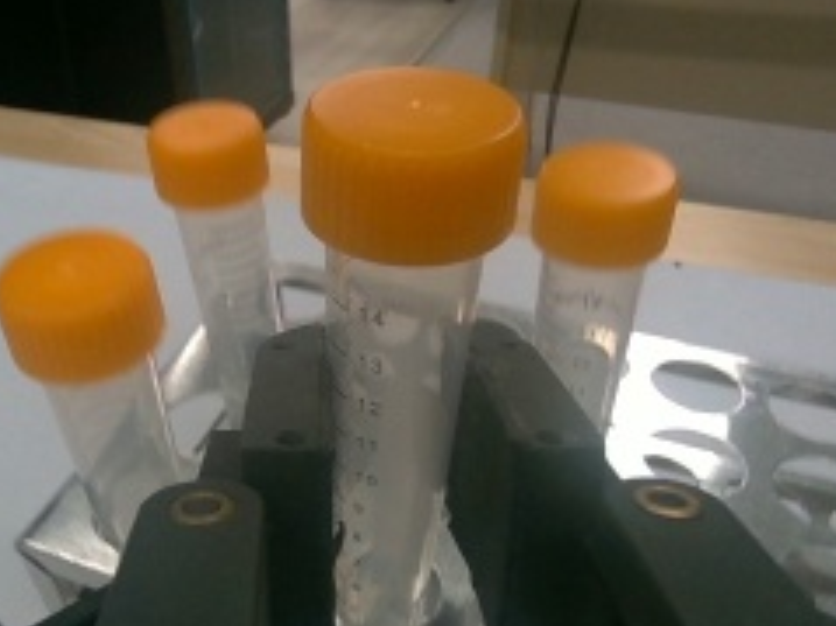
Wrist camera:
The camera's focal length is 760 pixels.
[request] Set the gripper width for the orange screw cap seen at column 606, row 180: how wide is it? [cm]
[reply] 1.9
